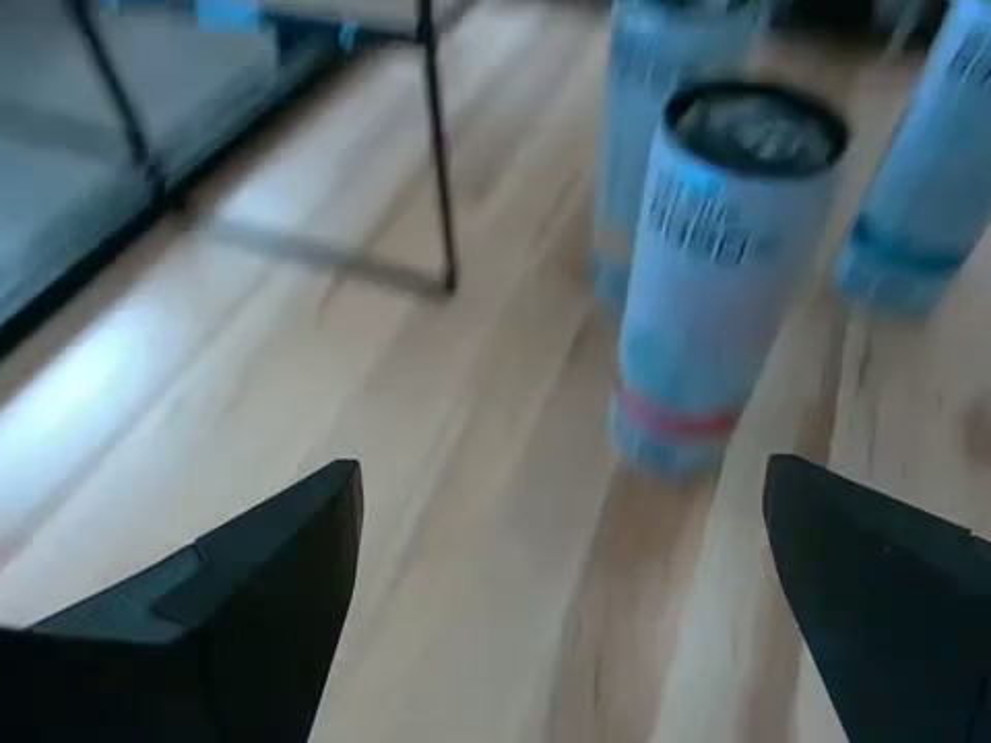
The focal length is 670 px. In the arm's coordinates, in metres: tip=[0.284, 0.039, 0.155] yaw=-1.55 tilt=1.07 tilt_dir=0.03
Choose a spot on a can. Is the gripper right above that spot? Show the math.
Can: pixel (719, 269)
Spot straight below the gripper: (543, 740)
Offset right in the image ≈ 0.055 m
Offset up in the image ≈ 0.101 m
Image right, in the arm's axes = (cos(yaw), sin(yaw)) = (cos(-1.55), sin(-1.55)) = (0.021, -1.000)
Image up, in the arm's axes = (-sin(yaw), cos(yaw)) = (1.000, 0.021)
Move = offset right × image right + offset up × image up = 0.055 × (0.021, -1.000) + 0.101 × (1.000, 0.021) = (0.102, -0.053) m
New position = tip + move = (0.284, 0.039) + (0.102, -0.053) = (0.386, -0.014) m
Distance to move = √(0.102² + (-0.053)²) = 0.115 m
Lined up (within 0.02 m)? 0.115 ≥ 0.02, so no
